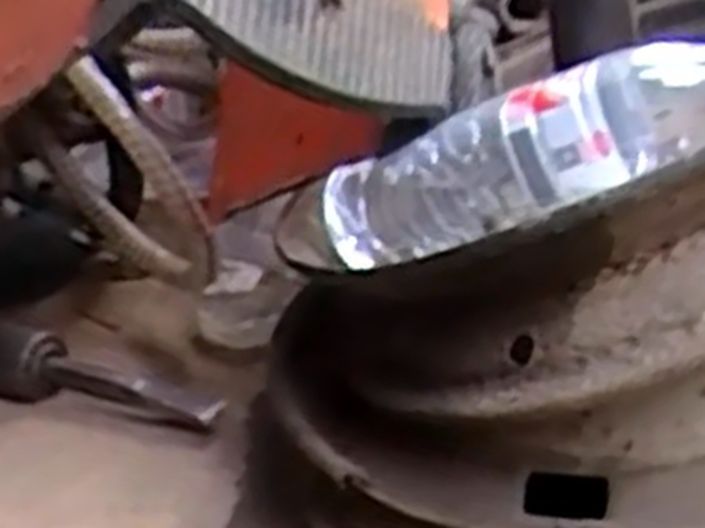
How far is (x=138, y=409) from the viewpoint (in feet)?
2.438

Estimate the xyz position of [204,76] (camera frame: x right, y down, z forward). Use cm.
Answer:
(-10.3, -13.1, 91.1)

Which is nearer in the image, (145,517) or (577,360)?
(577,360)

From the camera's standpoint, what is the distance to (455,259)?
497 mm

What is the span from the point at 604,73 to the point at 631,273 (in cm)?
9.8

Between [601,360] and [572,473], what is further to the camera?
[572,473]

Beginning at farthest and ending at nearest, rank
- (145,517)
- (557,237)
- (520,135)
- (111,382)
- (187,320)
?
(187,320) → (111,382) → (145,517) → (520,135) → (557,237)

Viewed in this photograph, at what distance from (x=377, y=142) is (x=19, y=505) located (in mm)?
269

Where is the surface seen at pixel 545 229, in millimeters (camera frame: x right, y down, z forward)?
(71, -13, 473)

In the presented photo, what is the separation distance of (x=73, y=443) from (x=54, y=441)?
12 mm

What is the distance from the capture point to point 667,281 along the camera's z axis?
1.669 ft

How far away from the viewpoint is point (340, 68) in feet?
1.828

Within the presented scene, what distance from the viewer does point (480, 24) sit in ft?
2.230

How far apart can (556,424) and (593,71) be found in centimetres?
16.2

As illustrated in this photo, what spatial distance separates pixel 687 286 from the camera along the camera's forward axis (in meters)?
0.507

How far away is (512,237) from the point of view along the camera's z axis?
1.577 feet

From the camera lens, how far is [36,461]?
0.727m

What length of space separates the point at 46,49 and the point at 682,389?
32.6 cm

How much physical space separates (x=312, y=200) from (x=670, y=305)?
21.9 cm

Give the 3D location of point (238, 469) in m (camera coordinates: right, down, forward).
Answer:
(-0.060, 0.109, 0.687)

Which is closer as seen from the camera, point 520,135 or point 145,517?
point 520,135

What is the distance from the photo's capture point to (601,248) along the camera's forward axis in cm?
49.7

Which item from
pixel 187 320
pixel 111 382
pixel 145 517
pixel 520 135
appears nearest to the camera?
pixel 520 135
